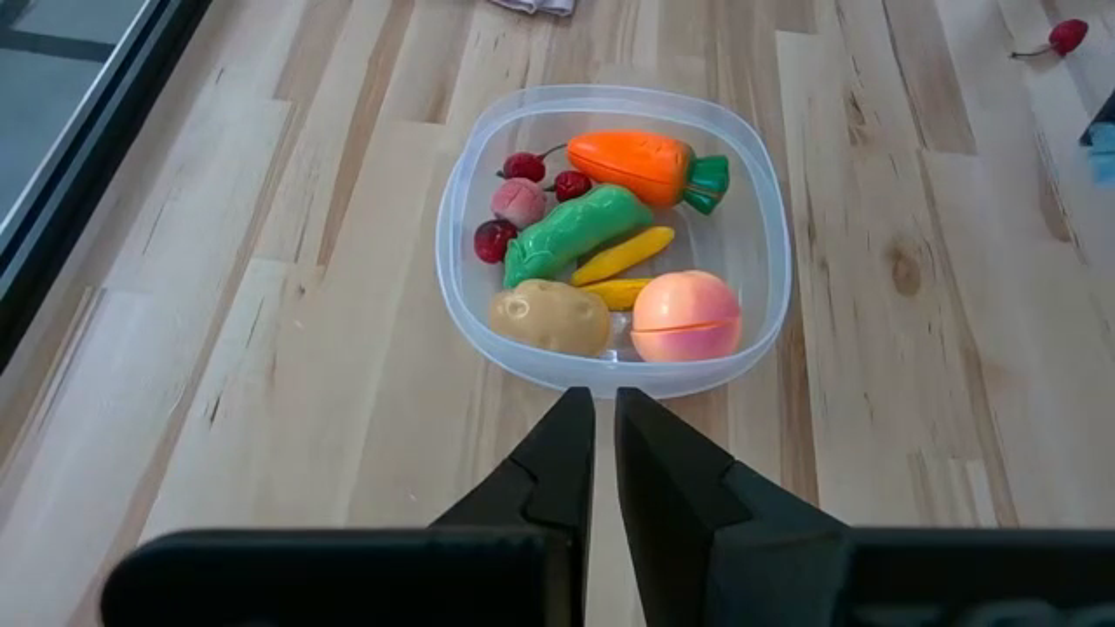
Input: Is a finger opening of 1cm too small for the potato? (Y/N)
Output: Y
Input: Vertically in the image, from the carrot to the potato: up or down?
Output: down
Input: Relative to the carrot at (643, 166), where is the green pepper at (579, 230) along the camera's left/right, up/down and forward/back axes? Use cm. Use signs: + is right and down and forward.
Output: (-3.5, 3.7, -1.0)
